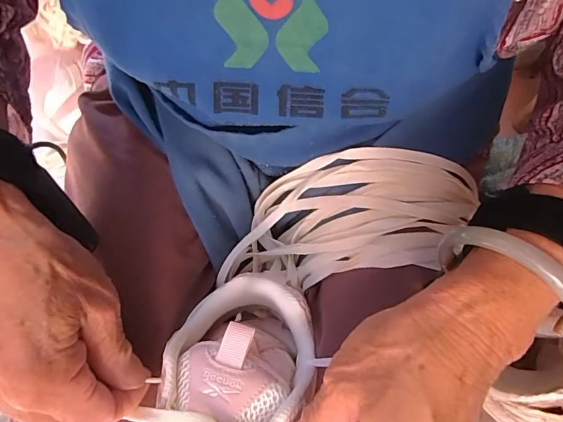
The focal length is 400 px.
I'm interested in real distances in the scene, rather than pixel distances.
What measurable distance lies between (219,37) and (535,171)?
0.620ft

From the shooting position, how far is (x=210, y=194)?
31.4 centimetres

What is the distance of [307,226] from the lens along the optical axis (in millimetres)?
309

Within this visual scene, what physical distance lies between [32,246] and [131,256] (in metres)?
0.09

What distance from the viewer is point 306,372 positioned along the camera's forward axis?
0.25 metres

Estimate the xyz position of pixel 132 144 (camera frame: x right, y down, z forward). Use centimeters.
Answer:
(-11.4, -5.1, 30.8)

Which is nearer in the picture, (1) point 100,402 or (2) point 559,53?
(1) point 100,402

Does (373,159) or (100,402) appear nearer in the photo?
(100,402)

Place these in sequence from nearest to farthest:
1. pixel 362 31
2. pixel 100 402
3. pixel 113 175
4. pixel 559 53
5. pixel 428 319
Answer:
pixel 428 319, pixel 100 402, pixel 362 31, pixel 559 53, pixel 113 175

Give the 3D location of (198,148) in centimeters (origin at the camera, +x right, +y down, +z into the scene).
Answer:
(-6.3, -4.8, 30.7)

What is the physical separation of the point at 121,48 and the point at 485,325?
24.8cm

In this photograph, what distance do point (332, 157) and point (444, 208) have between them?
3.49 inches

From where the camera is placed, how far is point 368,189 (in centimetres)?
28.5

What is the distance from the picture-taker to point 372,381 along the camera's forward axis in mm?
168

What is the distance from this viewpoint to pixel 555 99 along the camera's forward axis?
26.0 centimetres

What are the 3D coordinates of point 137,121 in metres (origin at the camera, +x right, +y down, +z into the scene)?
(-0.111, -0.069, 0.310)

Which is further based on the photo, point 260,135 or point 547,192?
point 260,135

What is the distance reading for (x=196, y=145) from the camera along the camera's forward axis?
30.6 centimetres

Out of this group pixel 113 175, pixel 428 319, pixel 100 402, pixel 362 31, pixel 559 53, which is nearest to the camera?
pixel 428 319

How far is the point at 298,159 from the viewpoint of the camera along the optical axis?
303mm

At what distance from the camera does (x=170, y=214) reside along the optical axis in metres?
0.29

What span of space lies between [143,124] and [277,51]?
126mm

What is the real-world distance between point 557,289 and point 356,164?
0.15m
